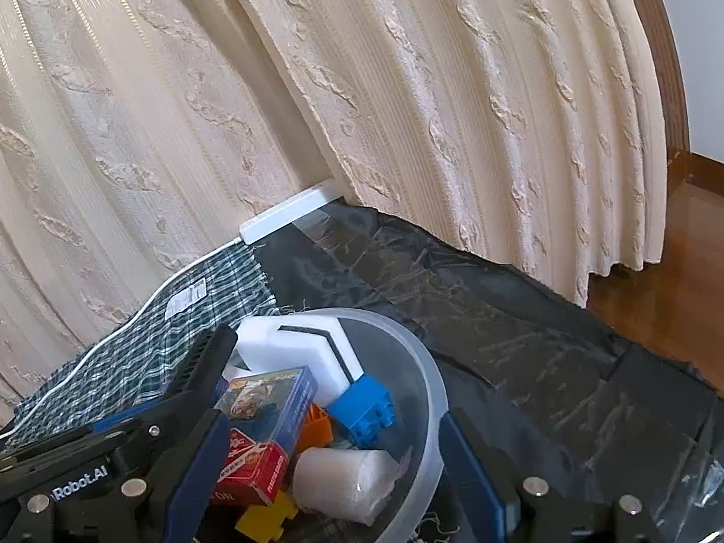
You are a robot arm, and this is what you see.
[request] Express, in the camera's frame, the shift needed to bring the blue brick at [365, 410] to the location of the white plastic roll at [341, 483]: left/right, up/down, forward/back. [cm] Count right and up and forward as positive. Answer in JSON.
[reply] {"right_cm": -1.3, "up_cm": -2.7, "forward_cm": -3.6}
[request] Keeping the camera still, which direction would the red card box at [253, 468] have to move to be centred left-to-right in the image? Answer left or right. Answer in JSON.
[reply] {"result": "right"}
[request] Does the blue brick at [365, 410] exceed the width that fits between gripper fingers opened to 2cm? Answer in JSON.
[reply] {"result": true}
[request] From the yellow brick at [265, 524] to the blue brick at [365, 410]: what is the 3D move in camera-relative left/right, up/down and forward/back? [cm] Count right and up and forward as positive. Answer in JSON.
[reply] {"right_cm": 5.2, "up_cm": 5.6, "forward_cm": 3.1}
